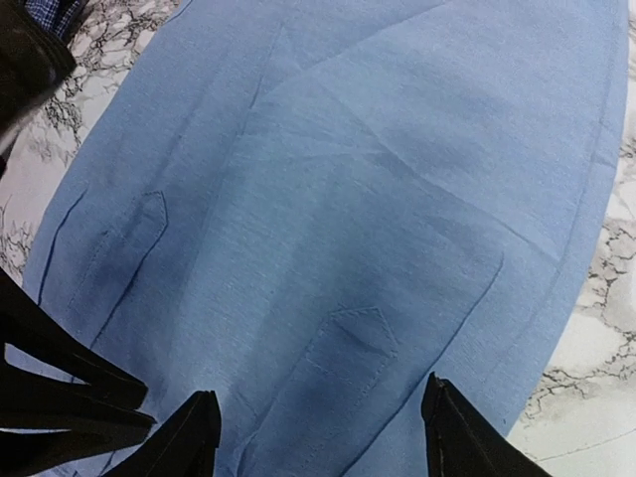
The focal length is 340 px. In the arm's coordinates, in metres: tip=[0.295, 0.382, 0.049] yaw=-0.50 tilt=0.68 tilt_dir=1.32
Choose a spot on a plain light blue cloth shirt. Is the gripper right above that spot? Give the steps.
Plain light blue cloth shirt: at (328, 203)
Spot straight below the gripper: (328, 388)
Error right in the picture ≈ 0.001 m
Error up in the picture ≈ 0.070 m
Picture right, in the arm's axes = (cos(yaw), sin(yaw)) = (cos(-0.50), sin(-0.50)) = (0.878, -0.479)
Picture up, in the arm's axes = (-sin(yaw), cos(yaw)) = (0.479, 0.878)
Move = error right × picture right + error up × picture up = 0.001 × (0.878, -0.479) + 0.070 × (0.479, 0.878) = (0.034, 0.061) m
Target = tip + move = (0.295, 0.382) + (0.034, 0.061) = (0.329, 0.443) m
Length of the move = √(0.034² + 0.061²) = 0.070 m
Lined up (within 0.02 m)? 0.070 ≥ 0.02, so no
